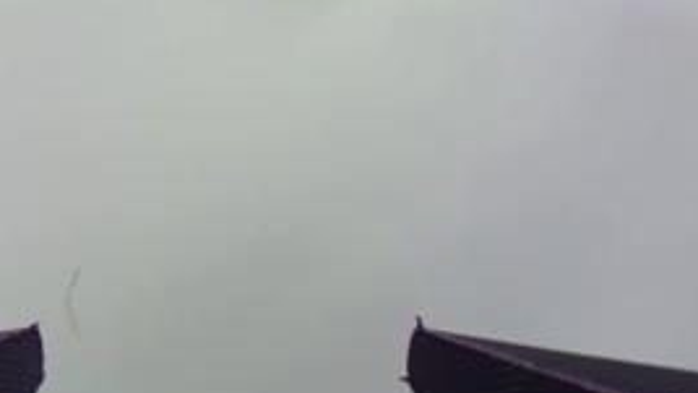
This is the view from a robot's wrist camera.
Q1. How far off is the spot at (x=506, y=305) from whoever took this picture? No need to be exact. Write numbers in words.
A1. eighteen centimetres

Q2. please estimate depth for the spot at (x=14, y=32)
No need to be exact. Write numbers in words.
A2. seventeen centimetres

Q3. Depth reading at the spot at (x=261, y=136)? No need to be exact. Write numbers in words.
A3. seventeen centimetres

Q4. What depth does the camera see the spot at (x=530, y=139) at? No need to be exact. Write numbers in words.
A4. eighteen centimetres

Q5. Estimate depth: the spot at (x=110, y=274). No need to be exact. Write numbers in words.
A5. sixteen centimetres

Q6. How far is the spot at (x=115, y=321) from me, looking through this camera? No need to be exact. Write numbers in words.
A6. sixteen centimetres

